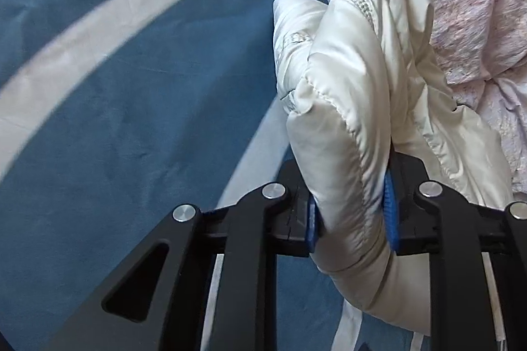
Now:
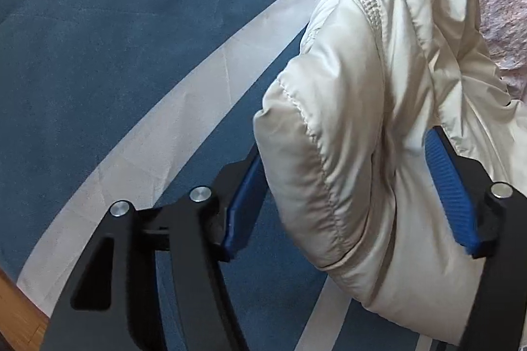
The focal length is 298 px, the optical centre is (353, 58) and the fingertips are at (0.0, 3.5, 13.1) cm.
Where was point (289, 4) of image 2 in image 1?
[66, 46]
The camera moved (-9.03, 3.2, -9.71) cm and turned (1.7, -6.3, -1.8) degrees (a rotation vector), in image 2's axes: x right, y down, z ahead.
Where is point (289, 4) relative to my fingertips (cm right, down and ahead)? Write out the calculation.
In image 1: (66, 46)
Lens distortion: too large to triangulate
Depth ~ 21.2 cm
Right of the camera ~ -4.7 cm
Down from the camera ~ -4.0 cm
From the fingertips = (right, down, depth) - fingertips = (-4.7, -4.0, 21.2) - (0.0, 3.5, 13.1) = (-4.7, -7.5, 8.1) cm
Would the fingertips close on that exact spot? no
